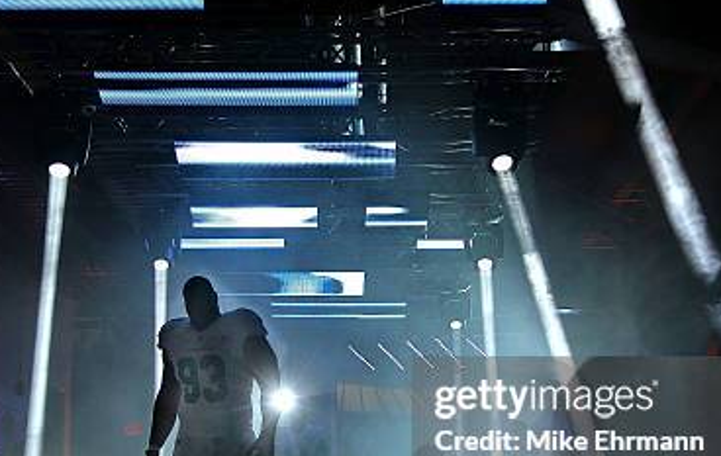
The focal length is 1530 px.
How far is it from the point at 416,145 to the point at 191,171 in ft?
7.34

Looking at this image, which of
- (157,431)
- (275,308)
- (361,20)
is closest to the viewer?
(157,431)

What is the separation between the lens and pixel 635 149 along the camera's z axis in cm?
1383

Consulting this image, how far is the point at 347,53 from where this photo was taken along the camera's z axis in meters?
10.9

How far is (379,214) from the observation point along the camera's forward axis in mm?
16554

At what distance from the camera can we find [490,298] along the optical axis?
767 inches

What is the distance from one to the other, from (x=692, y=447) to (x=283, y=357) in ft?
31.6

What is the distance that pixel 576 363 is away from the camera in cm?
2033

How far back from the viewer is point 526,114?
1163 centimetres

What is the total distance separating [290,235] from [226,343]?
421 inches

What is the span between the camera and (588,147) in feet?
46.9

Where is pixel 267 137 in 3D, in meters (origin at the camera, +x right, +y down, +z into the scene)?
(-0.81, -0.78, 13.29)

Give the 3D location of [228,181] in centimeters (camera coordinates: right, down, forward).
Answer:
(-129, -46, 1488)

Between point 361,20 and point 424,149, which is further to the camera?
point 424,149

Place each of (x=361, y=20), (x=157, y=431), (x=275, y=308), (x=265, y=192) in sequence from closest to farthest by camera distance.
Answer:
1. (x=157, y=431)
2. (x=361, y=20)
3. (x=265, y=192)
4. (x=275, y=308)

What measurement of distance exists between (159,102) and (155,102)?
37 millimetres

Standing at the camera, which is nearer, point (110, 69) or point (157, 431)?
point (157, 431)

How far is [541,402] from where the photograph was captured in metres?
21.8

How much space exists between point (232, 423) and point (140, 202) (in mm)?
9291

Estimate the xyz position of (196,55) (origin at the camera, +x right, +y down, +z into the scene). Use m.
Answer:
(-1.16, -1.22, 10.83)

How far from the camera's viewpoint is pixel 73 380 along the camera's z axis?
1814 cm

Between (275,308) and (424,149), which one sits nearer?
(424,149)

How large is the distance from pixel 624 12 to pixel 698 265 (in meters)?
5.03
